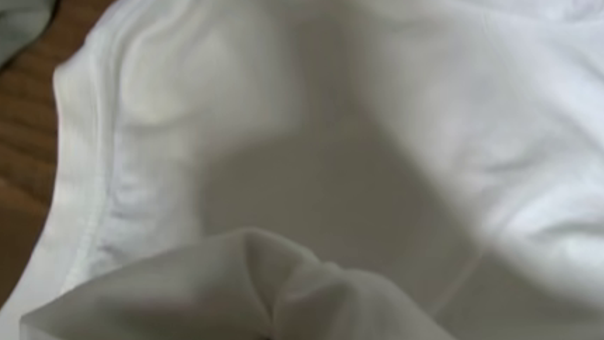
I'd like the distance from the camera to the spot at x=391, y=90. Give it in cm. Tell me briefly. That's 22.4 centimeters.
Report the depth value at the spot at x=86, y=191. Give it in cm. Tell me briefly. I'd say 19.4 centimeters.
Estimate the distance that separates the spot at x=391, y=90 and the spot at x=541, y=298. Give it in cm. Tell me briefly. Roughly 12.2 centimeters.
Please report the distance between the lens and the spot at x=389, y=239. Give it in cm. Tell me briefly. Depth: 20.8 centimeters.
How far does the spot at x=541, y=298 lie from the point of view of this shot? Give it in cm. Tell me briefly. The depth is 21.1 centimeters.
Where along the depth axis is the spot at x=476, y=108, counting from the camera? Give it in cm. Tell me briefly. 22.8 centimeters or so.
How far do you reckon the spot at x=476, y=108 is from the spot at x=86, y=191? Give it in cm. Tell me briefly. They're about 18.7 centimeters apart.
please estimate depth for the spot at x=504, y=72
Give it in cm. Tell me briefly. Approximately 23.5 centimeters.
